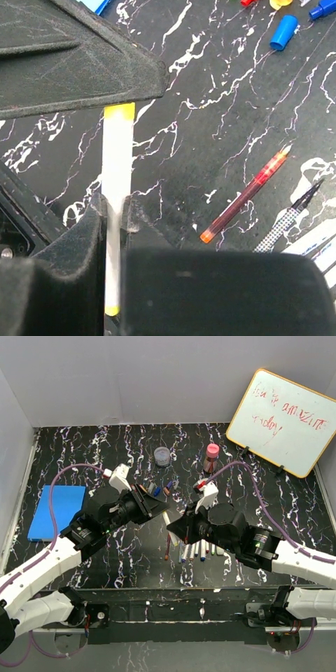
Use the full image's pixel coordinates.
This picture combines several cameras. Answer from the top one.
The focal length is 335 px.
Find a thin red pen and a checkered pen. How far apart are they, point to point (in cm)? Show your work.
Thin red pen: at (245, 194), depth: about 31.4 cm
Checkered pen: at (291, 213), depth: about 29.3 cm
Gap in the image plane: about 3.7 cm
Depth gap = 31.4 - 29.3 = 2.1 cm
Straight-line distance = sqrt(gap in the image plane^2 + depth gap^2) = sqrt(3.7^2 + 2.1^2) = 4.3 cm
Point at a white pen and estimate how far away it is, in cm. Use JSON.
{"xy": [117, 166], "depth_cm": 13.5}
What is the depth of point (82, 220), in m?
0.106
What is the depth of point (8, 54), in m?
0.121
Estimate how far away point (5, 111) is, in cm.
12.2
